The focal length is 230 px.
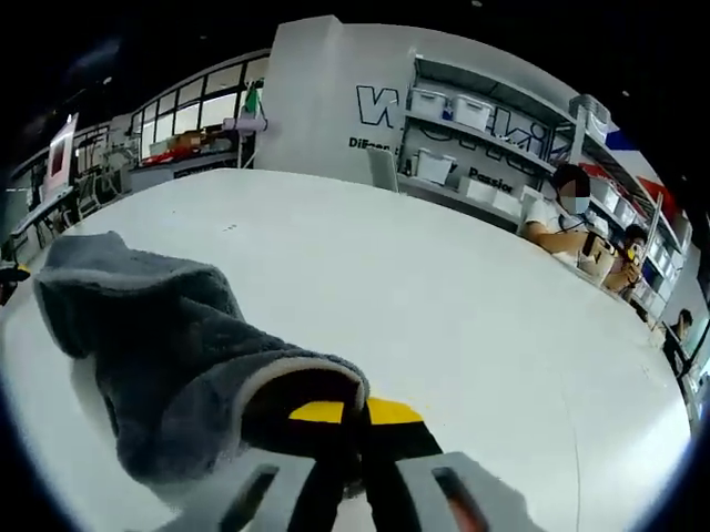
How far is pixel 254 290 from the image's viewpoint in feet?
0.715

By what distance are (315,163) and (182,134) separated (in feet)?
5.040

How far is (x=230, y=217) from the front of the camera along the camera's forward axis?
368 millimetres

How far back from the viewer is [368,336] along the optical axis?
0.640 feet

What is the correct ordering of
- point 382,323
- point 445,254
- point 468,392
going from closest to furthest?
point 468,392, point 382,323, point 445,254

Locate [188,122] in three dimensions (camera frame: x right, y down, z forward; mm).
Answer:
(-3156, -3056, 2679)

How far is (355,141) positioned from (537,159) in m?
1.756

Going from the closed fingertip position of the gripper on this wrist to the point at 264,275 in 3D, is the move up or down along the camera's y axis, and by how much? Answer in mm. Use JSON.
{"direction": "up", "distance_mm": 65}

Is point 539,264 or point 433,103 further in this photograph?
point 433,103

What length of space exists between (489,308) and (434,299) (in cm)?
8.2

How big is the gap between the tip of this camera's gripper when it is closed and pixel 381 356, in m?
0.052

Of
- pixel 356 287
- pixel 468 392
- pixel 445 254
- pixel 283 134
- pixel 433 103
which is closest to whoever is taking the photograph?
pixel 468 392

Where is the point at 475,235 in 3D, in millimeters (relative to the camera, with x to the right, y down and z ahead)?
(303, -125, 527)

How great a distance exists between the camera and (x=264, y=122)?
5.764 feet

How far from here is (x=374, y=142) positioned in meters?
2.062

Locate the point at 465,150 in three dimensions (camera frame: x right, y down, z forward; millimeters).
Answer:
(1083, -1336, 1838)

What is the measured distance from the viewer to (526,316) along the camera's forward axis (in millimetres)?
260

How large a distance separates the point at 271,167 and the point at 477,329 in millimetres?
2730

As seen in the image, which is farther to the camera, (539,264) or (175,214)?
(539,264)

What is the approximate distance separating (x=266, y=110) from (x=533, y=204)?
2.659m

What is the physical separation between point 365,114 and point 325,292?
7.975ft

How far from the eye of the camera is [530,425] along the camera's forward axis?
12.7 cm

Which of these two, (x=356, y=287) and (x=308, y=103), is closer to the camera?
(x=356, y=287)

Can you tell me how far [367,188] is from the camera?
0.751 metres

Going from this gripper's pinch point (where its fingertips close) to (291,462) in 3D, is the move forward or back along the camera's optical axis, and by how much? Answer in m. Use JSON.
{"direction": "back", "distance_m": 0.073}

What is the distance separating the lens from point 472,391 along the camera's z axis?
15.8 cm

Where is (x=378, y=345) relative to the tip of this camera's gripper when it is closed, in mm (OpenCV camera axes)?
(8, -5, 61)
